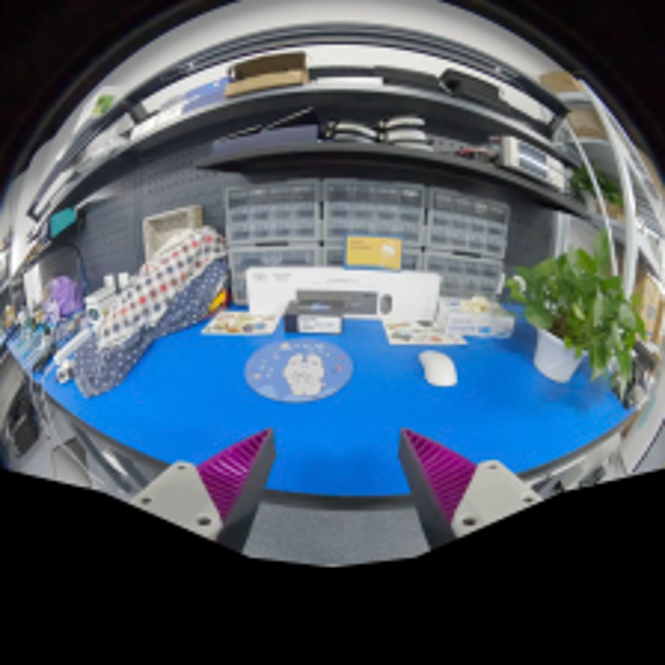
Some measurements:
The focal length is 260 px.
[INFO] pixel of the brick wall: Not in view.
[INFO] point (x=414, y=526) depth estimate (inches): 32.5
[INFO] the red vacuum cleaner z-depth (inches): Not visible.
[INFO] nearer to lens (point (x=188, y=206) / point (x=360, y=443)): point (x=360, y=443)
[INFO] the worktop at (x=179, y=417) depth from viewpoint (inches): 14.5
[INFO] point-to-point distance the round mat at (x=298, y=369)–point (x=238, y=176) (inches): 28.1
